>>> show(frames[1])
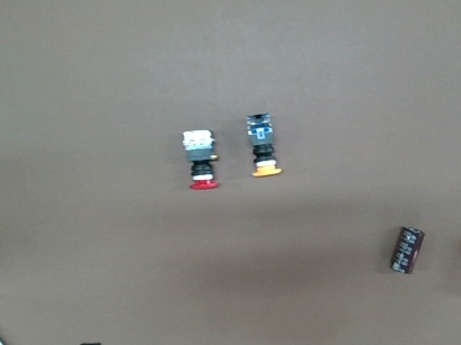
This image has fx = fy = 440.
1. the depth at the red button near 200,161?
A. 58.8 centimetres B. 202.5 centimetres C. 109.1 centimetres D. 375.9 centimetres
A
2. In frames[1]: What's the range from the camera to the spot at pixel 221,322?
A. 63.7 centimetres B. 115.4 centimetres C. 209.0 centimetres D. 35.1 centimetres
A
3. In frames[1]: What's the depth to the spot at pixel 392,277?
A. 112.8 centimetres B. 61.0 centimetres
B
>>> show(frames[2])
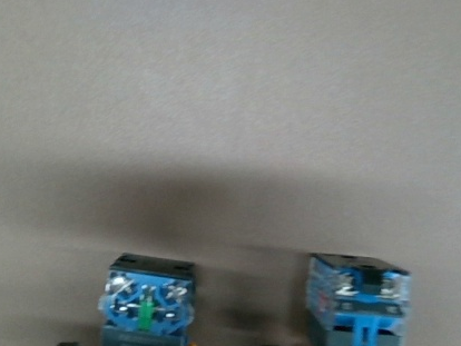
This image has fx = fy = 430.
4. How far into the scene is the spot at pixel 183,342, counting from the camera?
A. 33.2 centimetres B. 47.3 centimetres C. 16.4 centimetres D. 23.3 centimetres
C
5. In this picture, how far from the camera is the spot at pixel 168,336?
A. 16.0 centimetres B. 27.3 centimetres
A
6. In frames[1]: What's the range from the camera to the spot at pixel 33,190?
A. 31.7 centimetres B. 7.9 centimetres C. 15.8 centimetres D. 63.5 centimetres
D
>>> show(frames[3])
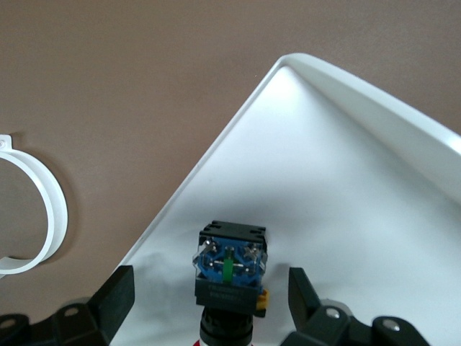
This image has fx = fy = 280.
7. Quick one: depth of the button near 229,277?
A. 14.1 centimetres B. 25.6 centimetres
A
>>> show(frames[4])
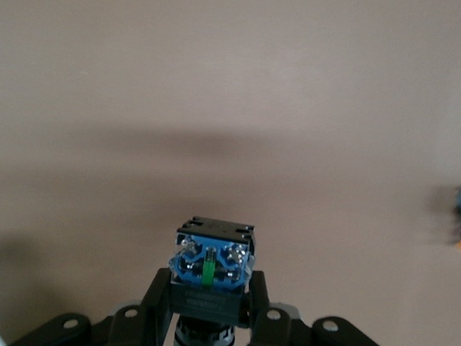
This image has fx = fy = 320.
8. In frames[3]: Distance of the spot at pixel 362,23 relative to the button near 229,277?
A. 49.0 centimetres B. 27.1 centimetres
B
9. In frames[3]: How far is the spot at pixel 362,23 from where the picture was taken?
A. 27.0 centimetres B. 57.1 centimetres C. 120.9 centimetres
A
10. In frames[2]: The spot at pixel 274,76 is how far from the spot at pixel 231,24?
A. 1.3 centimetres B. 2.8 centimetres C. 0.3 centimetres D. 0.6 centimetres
B
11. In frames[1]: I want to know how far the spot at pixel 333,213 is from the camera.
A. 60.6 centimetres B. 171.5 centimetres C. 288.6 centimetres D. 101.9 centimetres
A
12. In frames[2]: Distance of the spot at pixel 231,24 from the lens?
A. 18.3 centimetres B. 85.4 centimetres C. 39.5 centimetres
A
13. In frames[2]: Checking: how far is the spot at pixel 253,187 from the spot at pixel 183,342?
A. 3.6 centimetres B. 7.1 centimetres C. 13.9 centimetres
B
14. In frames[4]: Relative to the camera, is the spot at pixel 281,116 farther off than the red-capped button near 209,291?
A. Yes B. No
A
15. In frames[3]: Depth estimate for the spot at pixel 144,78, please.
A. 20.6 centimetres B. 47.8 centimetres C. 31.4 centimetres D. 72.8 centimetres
C
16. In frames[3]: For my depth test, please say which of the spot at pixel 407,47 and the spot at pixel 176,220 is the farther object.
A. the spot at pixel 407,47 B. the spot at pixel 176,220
A
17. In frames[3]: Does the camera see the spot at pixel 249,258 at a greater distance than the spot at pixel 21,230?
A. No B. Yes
A
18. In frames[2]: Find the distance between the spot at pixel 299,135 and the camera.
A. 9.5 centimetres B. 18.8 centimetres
B
